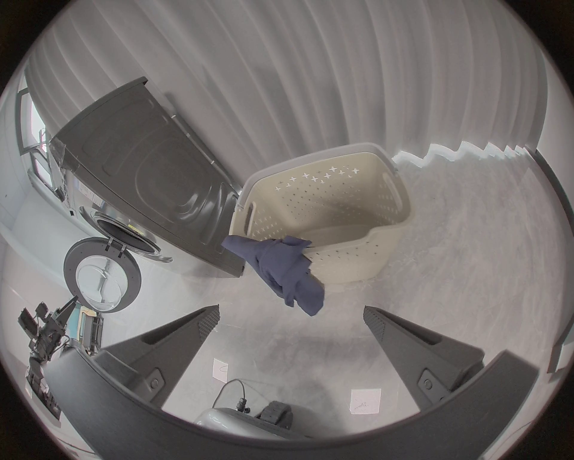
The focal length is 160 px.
- In this picture, how far from the camera is the garment located at (288,269)? Use millimeters. Just the number.
= 265
- Which is the more faraway one, the point at (375,214) or the point at (392,134)?
= point at (392,134)
- Checking: how far is the point at (175,192) from my camera right now? Use millimeters. Just the number.
= 435
- Which is nearer in depth, the point at (395,190) or the point at (157,237)?
= point at (395,190)
- What depth does the camera see the point at (273,169) at? Use millimeters. Just the number.
= 423
- Checking: how far is the point at (395,190) from the garment located at (288,269)? Use millimeters. Just the number.
= 269
- If you measured straight from the point at (273,169) to the point at (157,237) with a ruler, what would you get? Use millimeters. Just the number.
= 397
- From where this photo was taken, how far away is the point at (375,346)? Use millimeters. Just the number.
= 368
